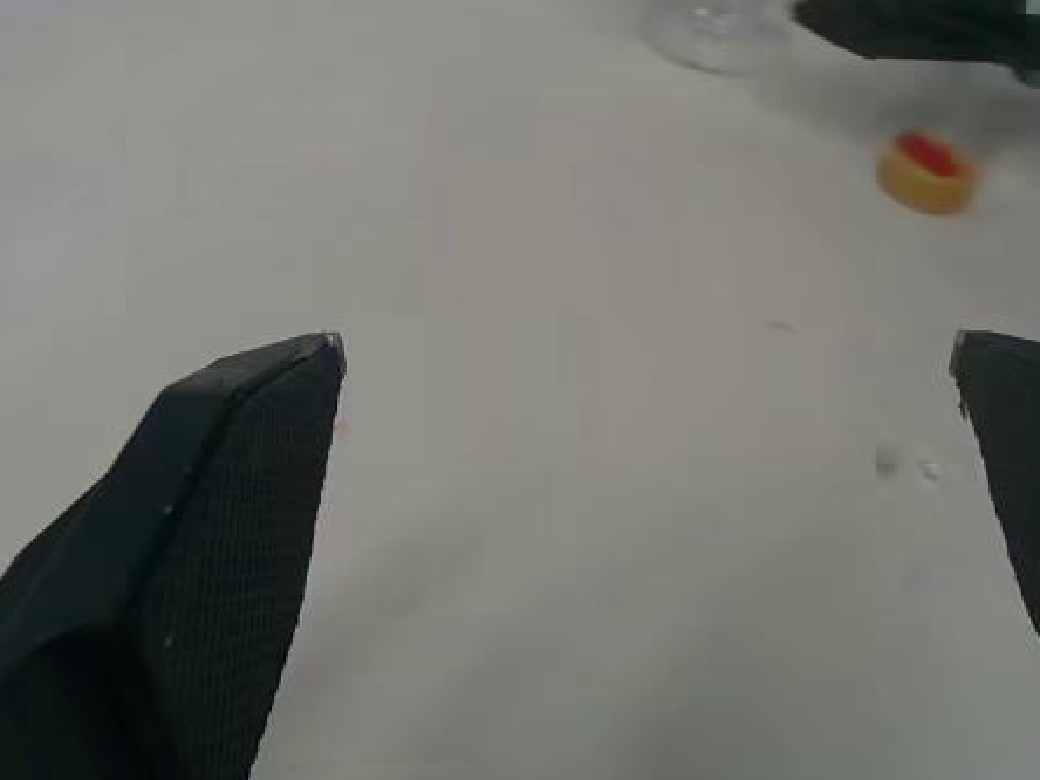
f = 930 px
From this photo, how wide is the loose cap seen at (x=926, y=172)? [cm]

Roughly 3.1 cm.

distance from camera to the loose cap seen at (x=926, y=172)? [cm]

Roughly 29.8 cm.

